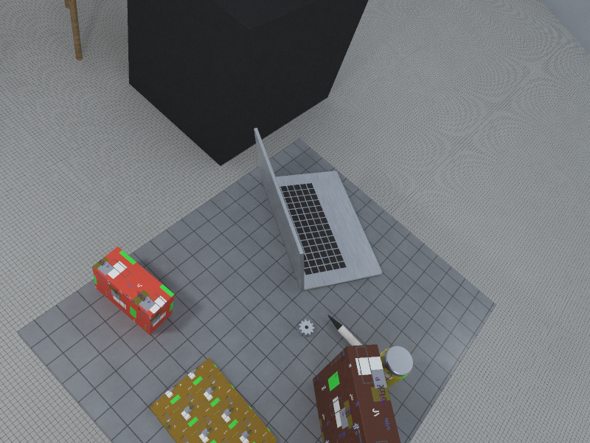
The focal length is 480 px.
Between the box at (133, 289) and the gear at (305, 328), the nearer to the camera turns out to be the box.
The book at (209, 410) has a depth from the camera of 92.5 cm.
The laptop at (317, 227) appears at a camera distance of 123.4 cm.
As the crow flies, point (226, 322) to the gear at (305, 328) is 17.9 cm.
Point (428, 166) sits 241.4 cm from the camera.
